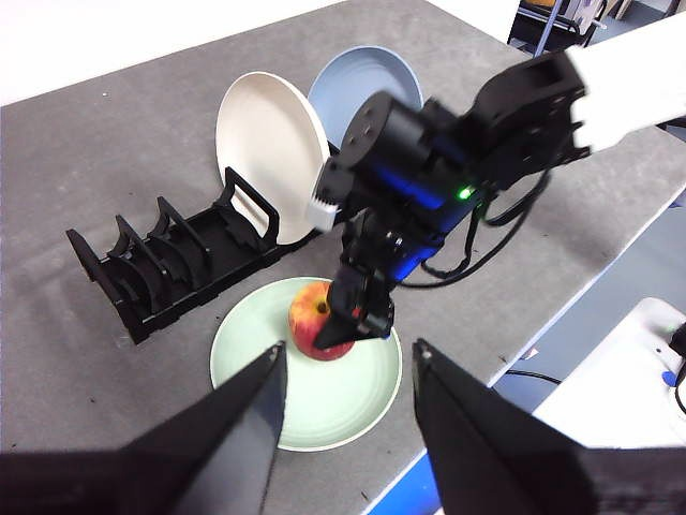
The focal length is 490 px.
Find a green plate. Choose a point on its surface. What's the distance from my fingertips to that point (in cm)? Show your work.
Where the fingertips would meet: pixel (350, 356), depth ≈ 13.3 cm
Green plate: pixel (339, 397), depth ≈ 50.6 cm
Ahead = object depth - fingertip depth = 50.6 - 13.3 = 37.3 cm
Right of the fingertips ≈ -1.2 cm
Down from the fingertips ≈ 11.8 cm
Straight-line distance = sqrt(ahead^2 + right^2 + down^2) = sqrt(37.3^2 + (-1.2)^2 + 11.8^2) = 39.1 cm
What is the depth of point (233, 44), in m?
0.93
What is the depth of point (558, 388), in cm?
55.2
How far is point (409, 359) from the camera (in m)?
0.55
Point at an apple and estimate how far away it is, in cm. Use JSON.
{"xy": [308, 313], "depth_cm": 48.7}
